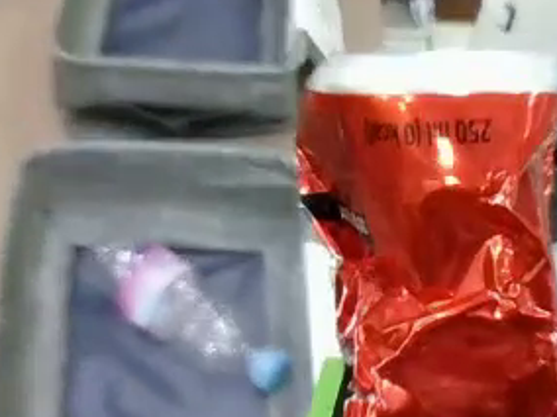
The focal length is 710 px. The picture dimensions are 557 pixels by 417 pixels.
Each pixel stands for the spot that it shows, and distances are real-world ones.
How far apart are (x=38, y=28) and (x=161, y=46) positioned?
7.73 inches

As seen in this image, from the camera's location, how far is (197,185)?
654 millimetres

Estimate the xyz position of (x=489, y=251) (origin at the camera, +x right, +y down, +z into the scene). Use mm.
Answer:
(37, 7, 121)

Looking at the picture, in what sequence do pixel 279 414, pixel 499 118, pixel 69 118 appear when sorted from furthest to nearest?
pixel 69 118 → pixel 279 414 → pixel 499 118

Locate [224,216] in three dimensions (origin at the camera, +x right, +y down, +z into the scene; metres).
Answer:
(-0.051, 0.007, 0.662)

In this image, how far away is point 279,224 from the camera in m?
0.650

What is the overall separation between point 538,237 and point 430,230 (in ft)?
0.066

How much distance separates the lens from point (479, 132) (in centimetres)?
12.1

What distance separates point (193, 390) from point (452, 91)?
0.499m

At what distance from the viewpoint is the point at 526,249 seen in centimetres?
12.1

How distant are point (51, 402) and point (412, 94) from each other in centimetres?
53.6

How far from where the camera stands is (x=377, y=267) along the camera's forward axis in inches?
5.03

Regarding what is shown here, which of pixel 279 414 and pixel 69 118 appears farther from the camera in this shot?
pixel 69 118

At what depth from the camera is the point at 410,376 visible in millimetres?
120

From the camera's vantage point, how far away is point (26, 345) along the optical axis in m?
0.596

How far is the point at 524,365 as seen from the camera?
4.65 inches

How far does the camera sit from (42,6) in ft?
3.025

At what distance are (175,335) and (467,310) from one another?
51.4cm

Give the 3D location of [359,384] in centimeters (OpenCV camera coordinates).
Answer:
(1.4, 3.2, 12.4)

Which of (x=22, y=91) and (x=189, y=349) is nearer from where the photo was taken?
(x=189, y=349)

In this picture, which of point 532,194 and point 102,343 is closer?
point 532,194

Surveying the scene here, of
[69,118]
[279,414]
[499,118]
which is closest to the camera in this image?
[499,118]
